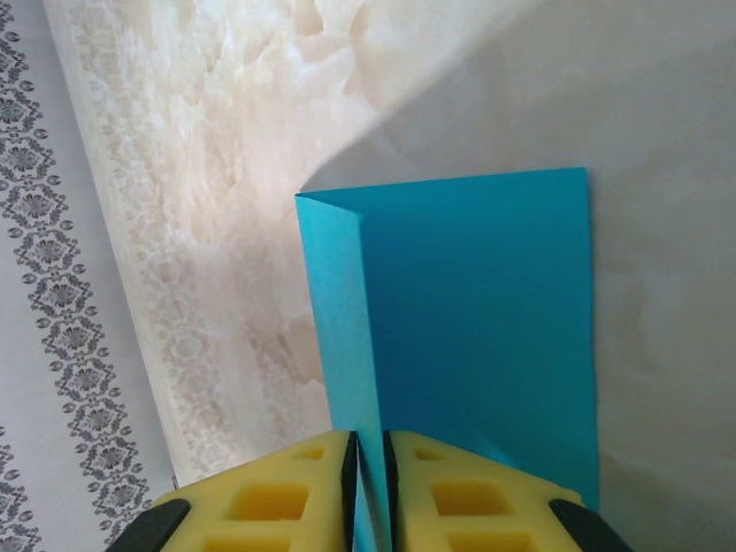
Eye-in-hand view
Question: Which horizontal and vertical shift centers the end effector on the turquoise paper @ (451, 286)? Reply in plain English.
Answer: Move the gripper 13mm to the right and 40mm up.

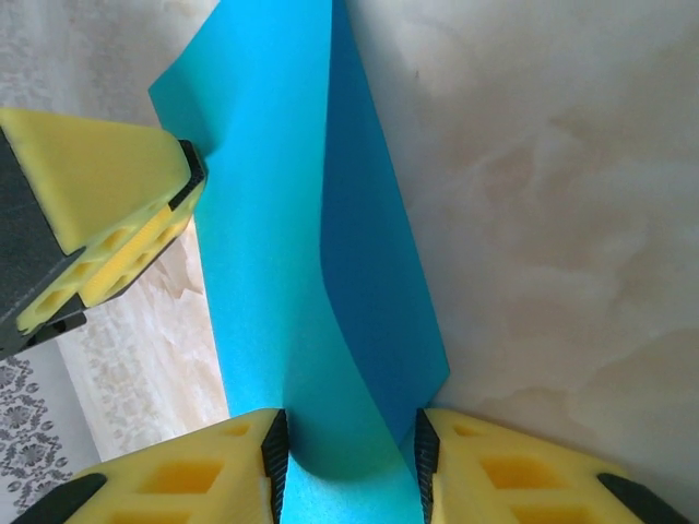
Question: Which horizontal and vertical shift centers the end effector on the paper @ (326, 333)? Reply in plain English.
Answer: Move the gripper 6mm to the left and 15mm up.

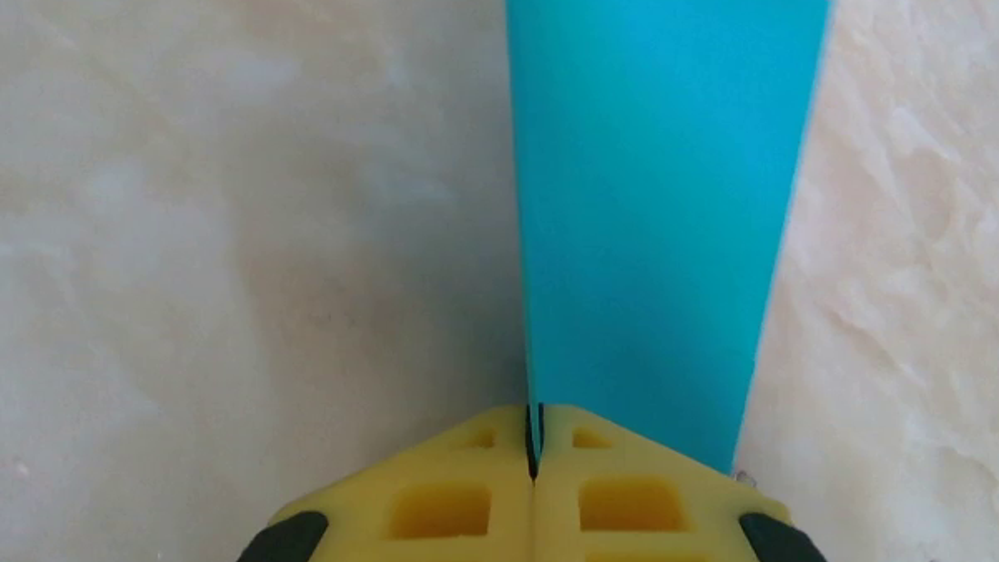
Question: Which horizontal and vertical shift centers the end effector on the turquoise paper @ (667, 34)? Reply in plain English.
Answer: Move the gripper 28mm to the right and 43mm up.

